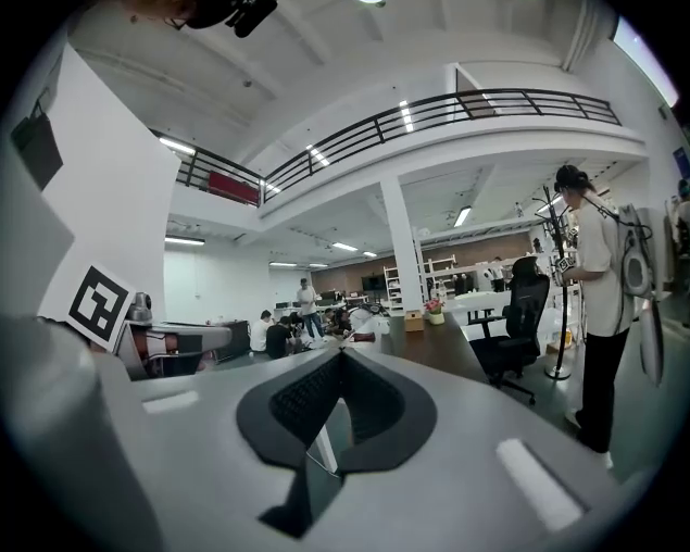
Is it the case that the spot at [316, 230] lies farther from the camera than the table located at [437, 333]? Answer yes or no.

yes

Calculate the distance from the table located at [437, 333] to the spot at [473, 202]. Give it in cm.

300.1 cm

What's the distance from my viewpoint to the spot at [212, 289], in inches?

112.4 in

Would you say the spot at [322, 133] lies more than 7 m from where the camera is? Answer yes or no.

no

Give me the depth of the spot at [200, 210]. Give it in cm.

182.7 cm

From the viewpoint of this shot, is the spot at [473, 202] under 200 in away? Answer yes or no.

yes

